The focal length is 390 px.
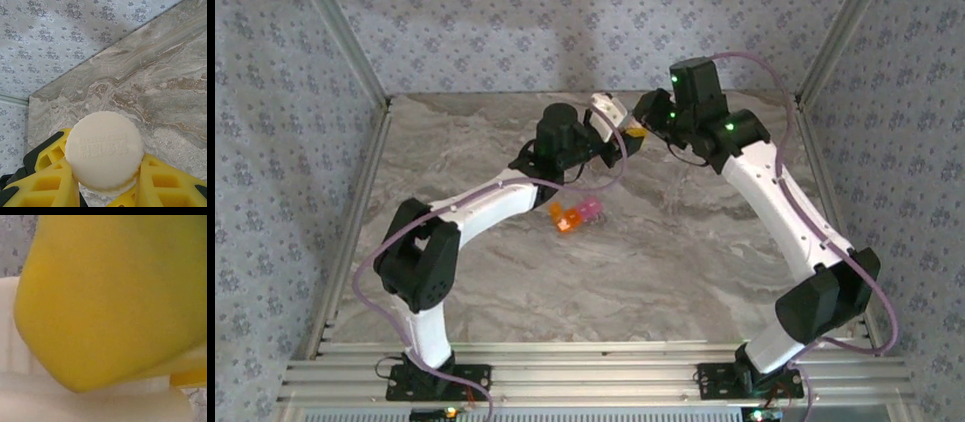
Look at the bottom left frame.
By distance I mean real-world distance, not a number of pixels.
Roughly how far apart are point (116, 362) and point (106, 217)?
16 millimetres

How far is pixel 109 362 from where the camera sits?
4.6cm

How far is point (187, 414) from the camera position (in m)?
0.070

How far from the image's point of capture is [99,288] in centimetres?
4.3

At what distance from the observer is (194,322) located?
3.6 cm

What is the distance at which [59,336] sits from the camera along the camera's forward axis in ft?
0.170

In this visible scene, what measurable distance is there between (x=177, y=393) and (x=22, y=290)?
3.4 cm

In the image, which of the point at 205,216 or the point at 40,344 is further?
the point at 40,344

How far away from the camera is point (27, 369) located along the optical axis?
6.2cm

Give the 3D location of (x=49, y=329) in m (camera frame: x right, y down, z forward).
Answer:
(-0.007, 0.002, 0.053)

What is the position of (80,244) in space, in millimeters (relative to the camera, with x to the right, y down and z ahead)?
(-3, -8, 43)

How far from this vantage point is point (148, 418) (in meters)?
0.063

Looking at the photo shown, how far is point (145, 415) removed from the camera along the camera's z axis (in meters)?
0.063

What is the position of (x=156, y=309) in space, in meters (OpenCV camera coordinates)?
(0.005, -0.001, 0.039)

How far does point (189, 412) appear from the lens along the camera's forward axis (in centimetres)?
7.1
